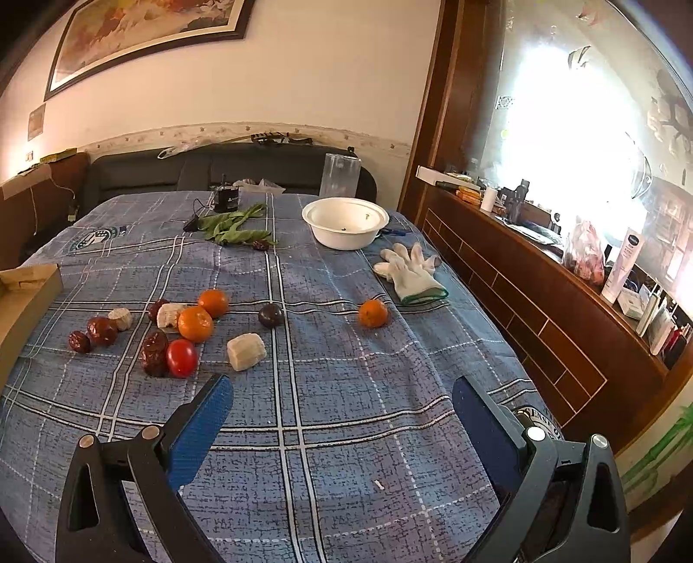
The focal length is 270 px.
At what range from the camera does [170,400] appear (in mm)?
168

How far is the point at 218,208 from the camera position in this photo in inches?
19.86

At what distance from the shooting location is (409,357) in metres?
0.247

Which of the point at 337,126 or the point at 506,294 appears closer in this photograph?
the point at 506,294

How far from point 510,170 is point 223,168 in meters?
1.316

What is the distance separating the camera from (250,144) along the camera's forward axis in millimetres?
1187

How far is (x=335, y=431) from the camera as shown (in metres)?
0.181

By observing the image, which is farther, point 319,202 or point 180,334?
point 319,202

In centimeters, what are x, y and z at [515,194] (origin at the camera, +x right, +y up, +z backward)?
(52.7, 31.8, -64.0)

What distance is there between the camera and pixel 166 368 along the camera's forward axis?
17.9 centimetres

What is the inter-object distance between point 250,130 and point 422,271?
143.7 centimetres

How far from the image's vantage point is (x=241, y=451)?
0.499ft

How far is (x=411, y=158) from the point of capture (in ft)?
4.152

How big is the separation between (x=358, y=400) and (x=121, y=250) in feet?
1.396

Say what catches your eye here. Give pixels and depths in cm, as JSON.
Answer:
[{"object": "pale chunk", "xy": [246, 351], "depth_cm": 20.5}, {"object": "blue plaid tablecloth", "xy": [347, 433], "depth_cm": 18.0}, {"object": "lone orange", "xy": [373, 313], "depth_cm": 27.6}, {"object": "white glove", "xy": [409, 271], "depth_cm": 36.9}, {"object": "dark plum", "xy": [271, 315], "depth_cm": 25.8}, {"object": "dark red date", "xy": [155, 353], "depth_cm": 17.6}]

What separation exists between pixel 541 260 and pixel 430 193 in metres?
0.724

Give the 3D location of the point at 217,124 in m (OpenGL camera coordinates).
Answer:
(-0.729, 1.017, -1.184)

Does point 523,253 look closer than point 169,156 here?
Yes
